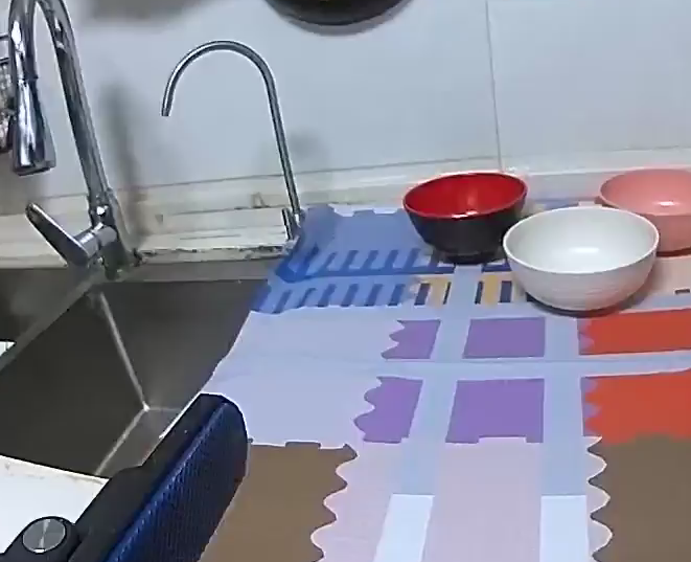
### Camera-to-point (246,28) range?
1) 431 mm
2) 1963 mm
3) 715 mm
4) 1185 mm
3

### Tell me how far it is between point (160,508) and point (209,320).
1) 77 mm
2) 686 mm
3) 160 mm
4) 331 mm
2

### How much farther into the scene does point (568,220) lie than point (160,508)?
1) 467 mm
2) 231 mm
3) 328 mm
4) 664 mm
1

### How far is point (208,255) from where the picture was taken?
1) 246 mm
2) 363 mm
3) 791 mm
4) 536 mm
3

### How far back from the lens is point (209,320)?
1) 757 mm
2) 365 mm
1

